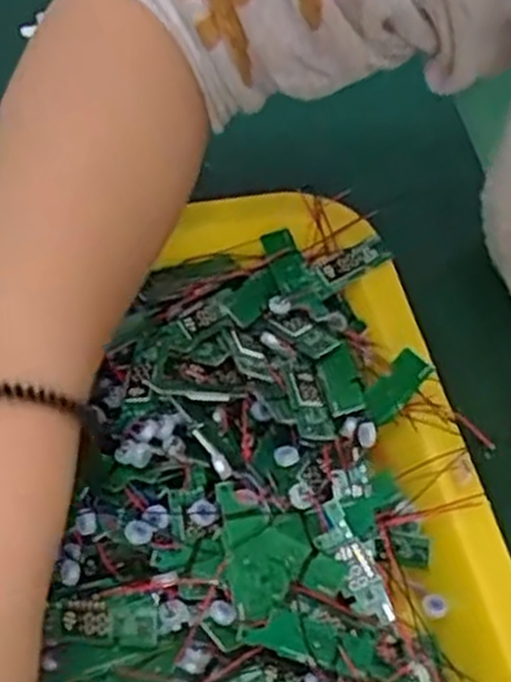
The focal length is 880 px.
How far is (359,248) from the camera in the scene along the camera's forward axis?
34.4 cm

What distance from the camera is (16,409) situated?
0.21m

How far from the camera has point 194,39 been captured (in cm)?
28.2

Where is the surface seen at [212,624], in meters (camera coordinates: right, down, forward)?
(-0.013, 0.084, 0.255)

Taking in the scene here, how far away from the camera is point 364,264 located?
0.34 metres

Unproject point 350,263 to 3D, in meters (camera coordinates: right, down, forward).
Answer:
(0.035, -0.029, 0.341)

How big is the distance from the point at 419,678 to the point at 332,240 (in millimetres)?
165

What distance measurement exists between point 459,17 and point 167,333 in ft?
0.44

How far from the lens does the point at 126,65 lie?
27.1 cm

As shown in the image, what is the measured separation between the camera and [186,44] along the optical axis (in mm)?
284

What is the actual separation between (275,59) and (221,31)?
0.74 inches

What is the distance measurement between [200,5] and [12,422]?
142 millimetres

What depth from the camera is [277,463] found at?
29.5cm

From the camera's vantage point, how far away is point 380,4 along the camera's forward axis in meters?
0.25

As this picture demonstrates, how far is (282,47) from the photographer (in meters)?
0.27

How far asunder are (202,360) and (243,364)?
1.9 centimetres

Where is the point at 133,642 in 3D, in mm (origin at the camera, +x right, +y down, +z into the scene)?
(-37, 91, 256)
